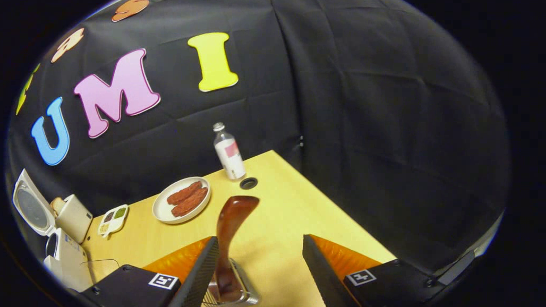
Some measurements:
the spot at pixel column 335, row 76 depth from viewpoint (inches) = 25
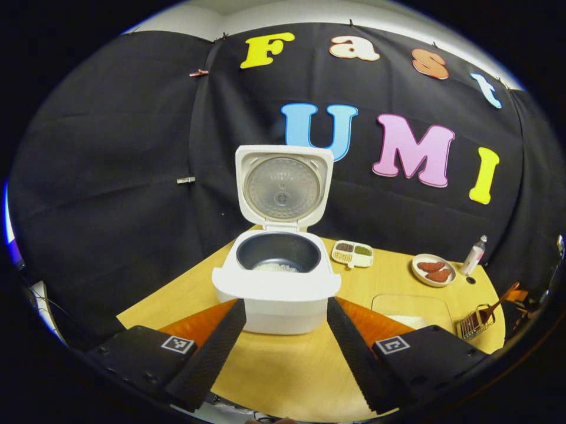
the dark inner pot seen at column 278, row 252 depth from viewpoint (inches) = 21
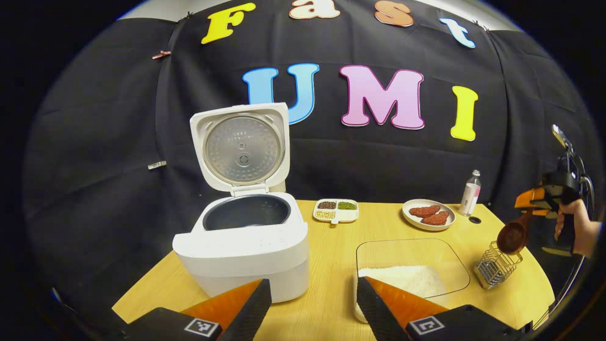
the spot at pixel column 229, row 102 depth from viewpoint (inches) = 31
